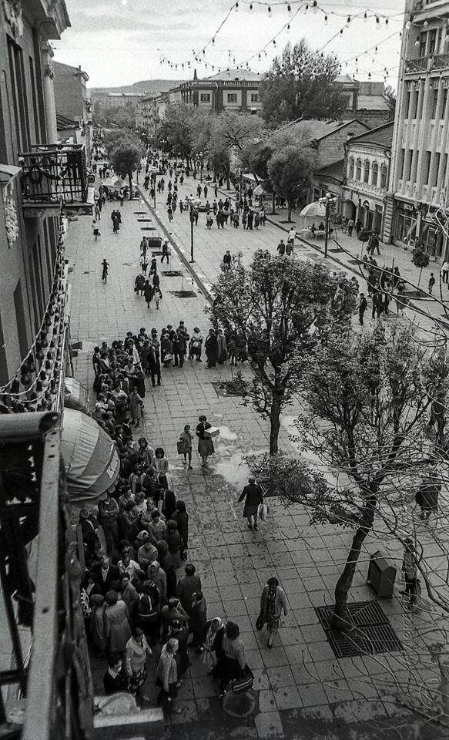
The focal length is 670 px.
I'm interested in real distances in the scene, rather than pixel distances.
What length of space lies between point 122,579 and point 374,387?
15.6ft

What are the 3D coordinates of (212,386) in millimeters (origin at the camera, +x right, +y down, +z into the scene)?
(-355, 508, 20594)

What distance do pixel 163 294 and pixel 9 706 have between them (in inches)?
1090

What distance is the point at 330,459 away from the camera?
1125cm

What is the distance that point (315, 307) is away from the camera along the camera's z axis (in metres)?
13.9

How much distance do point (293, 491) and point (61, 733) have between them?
944 cm

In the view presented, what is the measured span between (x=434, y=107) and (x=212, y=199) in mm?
29588

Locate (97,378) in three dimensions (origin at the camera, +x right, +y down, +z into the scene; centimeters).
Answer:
(-356, 25, 1880)

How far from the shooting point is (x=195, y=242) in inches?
1709

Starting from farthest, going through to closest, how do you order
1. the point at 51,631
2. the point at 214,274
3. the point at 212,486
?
the point at 214,274
the point at 212,486
the point at 51,631

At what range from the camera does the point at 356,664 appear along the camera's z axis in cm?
991

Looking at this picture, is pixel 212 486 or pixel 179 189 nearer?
pixel 212 486

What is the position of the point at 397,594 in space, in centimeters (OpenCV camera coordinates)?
(294, 381, 1140)

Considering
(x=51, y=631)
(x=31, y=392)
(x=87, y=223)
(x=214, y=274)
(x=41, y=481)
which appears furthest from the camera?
(x=87, y=223)

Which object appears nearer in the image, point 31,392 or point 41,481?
point 41,481

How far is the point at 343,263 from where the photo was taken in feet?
123

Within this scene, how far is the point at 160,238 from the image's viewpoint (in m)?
41.8

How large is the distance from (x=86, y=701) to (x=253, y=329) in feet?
41.8

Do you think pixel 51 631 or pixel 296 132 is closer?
pixel 51 631

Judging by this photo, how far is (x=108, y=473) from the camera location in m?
10.4

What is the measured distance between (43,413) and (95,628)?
722 cm

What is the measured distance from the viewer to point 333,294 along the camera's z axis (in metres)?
14.3

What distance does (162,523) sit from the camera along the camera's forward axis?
453 inches
